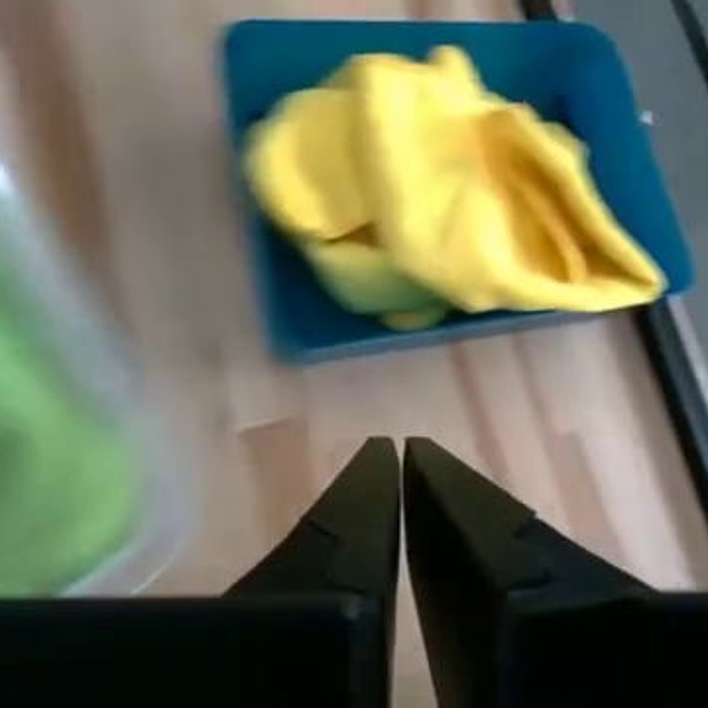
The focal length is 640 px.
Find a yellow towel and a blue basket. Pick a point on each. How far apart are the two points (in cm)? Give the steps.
Yellow towel: pixel (423, 187), depth ≈ 33.5 cm
Blue basket: pixel (551, 65), depth ≈ 43.3 cm
Difference across the image ≈ 14.7 cm
Depth difference = 43.3 − 33.5 = 9.8 cm
Distance = √(difference across the image² + depth difference²) = √(14.7² + 9.8²) = 17.7 cm
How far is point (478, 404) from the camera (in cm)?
39.5
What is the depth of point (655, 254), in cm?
39.5
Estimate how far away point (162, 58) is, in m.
0.402
